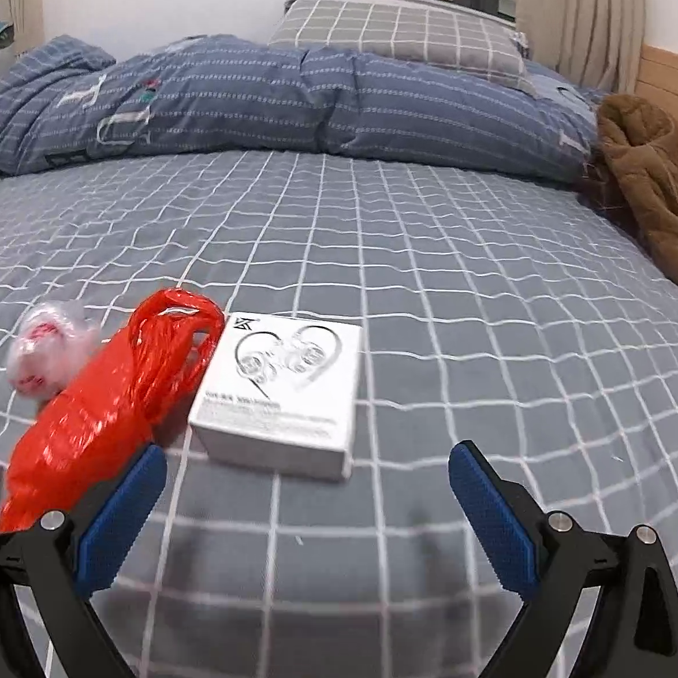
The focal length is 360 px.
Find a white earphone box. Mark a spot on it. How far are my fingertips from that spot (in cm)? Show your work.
Where the fingertips would meet: at (313, 446), depth ≈ 12.9 cm
White earphone box: at (279, 394), depth ≈ 15.7 cm
Ahead = object depth − fingertip depth = 15.7 − 12.9 = 2.8 cm
Right of the fingertips ≈ -1.5 cm
Down from the fingertips ≈ -1.6 cm
Straight-line distance = √(ahead² + right² + down²) = √(2.8² + (-1.5)² + (-1.6)²) = 3.6 cm
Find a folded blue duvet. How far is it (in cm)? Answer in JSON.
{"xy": [274, 111], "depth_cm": 53.6}
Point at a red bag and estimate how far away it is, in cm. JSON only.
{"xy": [100, 423], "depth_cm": 13.1}
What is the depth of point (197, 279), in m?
0.284
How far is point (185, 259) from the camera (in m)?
0.311
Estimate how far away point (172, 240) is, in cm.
34.1
